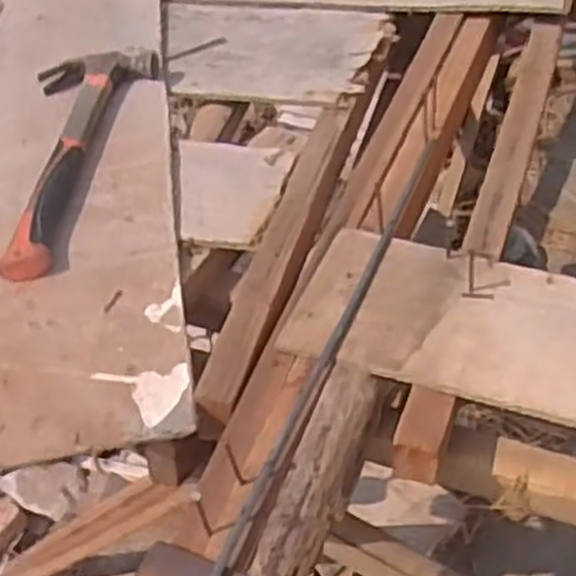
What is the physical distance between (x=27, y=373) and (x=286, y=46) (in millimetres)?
536

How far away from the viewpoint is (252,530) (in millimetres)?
570

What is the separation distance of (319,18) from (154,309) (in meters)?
0.512

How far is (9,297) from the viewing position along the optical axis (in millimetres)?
750

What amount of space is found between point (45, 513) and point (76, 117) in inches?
41.99

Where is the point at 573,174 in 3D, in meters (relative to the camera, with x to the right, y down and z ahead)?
(0.817, -0.325, 2.340)

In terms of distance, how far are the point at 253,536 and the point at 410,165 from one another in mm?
421

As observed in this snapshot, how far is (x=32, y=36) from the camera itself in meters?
1.105

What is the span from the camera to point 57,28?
1.109m

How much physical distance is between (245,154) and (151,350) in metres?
0.279

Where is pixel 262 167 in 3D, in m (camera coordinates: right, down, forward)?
(-0.026, -0.125, 0.861)

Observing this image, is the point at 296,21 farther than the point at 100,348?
Yes

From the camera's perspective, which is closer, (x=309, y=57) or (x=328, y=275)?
(x=328, y=275)

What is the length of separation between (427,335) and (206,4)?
64.3cm

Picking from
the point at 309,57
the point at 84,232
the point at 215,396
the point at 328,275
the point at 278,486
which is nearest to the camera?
the point at 278,486

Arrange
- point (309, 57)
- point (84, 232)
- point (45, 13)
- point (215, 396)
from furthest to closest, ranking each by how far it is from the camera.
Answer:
point (45, 13)
point (309, 57)
point (84, 232)
point (215, 396)

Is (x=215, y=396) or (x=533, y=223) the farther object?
(x=533, y=223)

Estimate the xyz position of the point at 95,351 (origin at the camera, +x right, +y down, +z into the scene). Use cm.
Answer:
(-16.2, 5.3, 70.2)

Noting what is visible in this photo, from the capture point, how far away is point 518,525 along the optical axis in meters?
1.590

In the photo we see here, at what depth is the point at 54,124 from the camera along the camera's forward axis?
2.961 ft

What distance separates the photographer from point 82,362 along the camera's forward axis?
69.3 cm

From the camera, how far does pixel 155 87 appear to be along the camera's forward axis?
95.2cm

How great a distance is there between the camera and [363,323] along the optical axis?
682 mm
